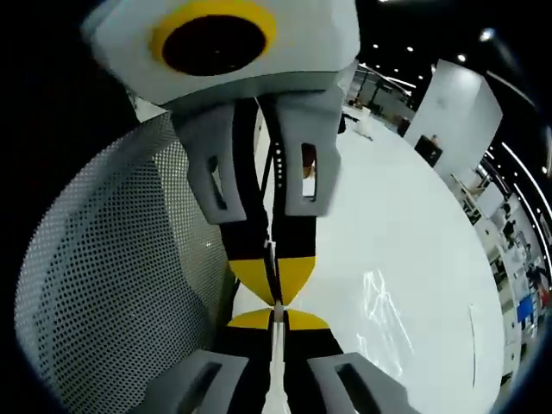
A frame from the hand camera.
(1) Could you check if point (217,321) is closer to the camera than 83 millimeters?
Solution: Nope
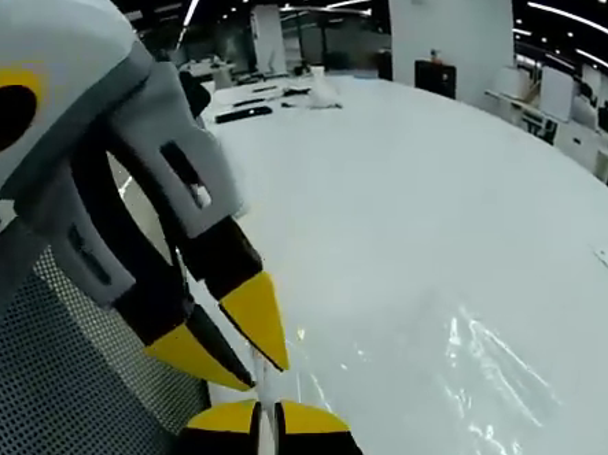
(2) Could you check if point (352,376) is closer to the camera than 400 millimeters?
Solution: Yep
